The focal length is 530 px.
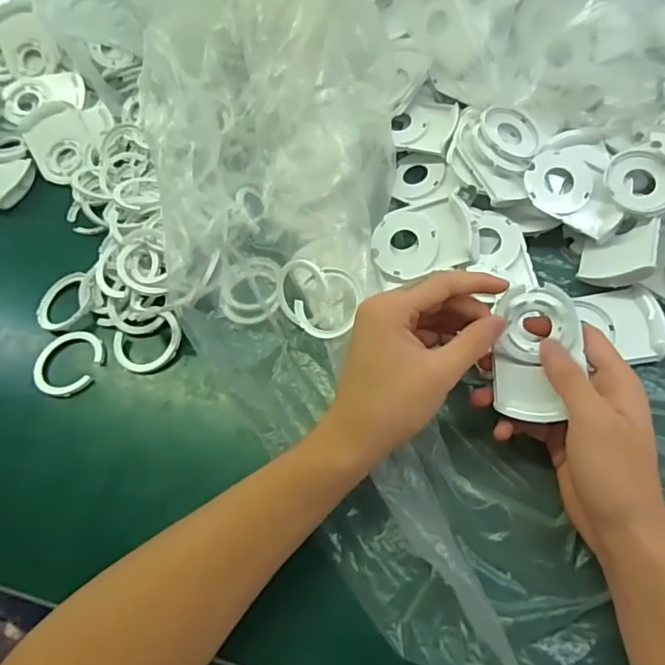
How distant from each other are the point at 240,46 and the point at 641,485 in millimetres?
431

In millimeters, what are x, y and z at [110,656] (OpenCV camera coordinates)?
(-103, 152, 296)

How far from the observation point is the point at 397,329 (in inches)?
11.99

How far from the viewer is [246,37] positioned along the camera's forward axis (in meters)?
0.425

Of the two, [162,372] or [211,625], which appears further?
[162,372]

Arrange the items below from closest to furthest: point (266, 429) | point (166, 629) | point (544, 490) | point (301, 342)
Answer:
point (166, 629) < point (544, 490) < point (266, 429) < point (301, 342)

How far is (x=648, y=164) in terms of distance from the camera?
36.9 centimetres

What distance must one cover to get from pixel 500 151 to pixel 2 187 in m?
0.471

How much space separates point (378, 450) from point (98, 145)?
1.388 feet

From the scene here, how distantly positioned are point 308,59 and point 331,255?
17.6 cm

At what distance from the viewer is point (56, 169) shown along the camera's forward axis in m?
0.549

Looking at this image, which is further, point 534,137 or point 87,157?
point 87,157

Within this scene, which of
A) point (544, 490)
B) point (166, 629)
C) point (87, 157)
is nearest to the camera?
point (166, 629)

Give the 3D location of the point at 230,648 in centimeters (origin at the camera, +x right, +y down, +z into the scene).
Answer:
(-5.3, 17.0, 33.0)

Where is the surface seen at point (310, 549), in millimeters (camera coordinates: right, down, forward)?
(-10, 130, 353)

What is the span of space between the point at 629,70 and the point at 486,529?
38.6 cm

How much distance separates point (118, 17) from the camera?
1.716 feet

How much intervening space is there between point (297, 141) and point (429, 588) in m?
0.346

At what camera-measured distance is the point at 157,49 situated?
1.360ft

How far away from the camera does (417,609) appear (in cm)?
33.0

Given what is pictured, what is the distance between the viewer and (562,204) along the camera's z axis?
388mm

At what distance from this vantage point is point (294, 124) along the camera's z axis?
0.433 meters

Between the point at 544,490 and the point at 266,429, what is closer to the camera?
the point at 544,490
